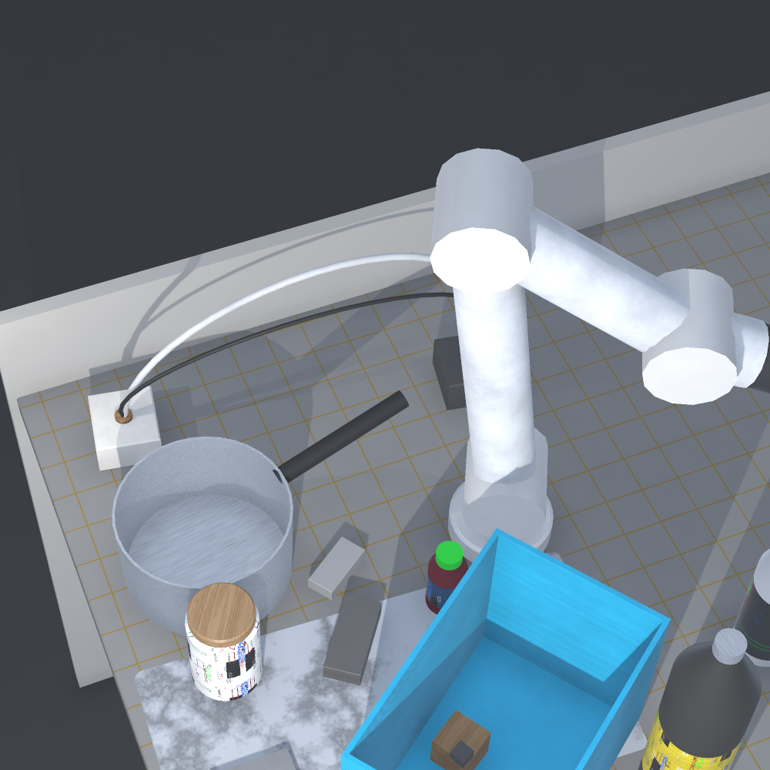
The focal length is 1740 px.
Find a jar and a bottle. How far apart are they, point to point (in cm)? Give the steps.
Jar: at (224, 641), depth ≈ 180.5 cm
Bottle: at (704, 707), depth ≈ 165.0 cm
Offset across the image ≈ 47.3 cm
Depth offset = 180.5 - 165.0 = 15.5 cm
Distance = √(offset across the image² + depth offset²) = √(47.3² + 15.5²) = 49.8 cm
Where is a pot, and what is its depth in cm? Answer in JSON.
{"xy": [216, 518], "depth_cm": 204.8}
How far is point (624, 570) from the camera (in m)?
2.02
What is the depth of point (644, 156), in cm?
227.6
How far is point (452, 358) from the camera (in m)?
2.14
